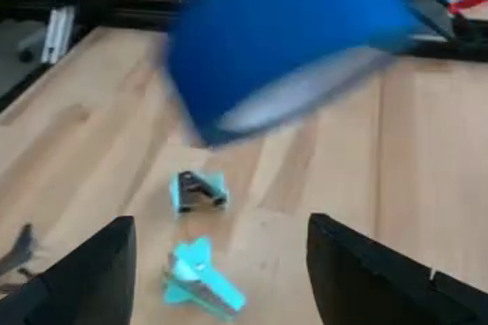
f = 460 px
Looking down the gripper's axis, how far ahead of the tips is the blue roll at pixel (295, 31)? Report lengths in cm. Use a full sentence.
The approach depth from the fingertips to the blue roll at pixel (295, 31) is about 0.6 cm.
Figure out whether the blue roll at pixel (295, 31) lies left or right of the hand. Use a full sentence.
To reach the blue roll at pixel (295, 31), the hand has to go right.
Does pointing the jaws straight at the blue roll at pixel (295, 31) require an upward or a downward shift in the gripper camera image? Use a full sentence.
To aim directly at the blue roll at pixel (295, 31), the end effector must shift, in its own camera frame, up.
